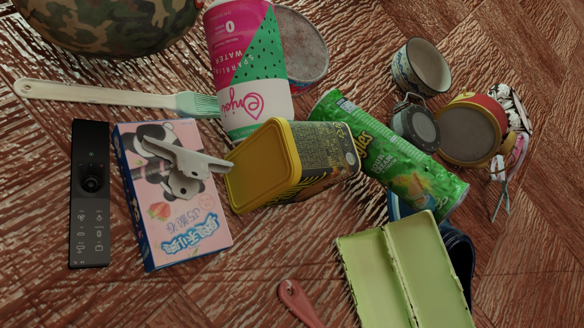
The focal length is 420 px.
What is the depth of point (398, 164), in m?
0.523
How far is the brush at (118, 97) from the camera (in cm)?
46.8
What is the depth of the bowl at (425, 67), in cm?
76.3
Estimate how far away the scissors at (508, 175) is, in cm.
76.7
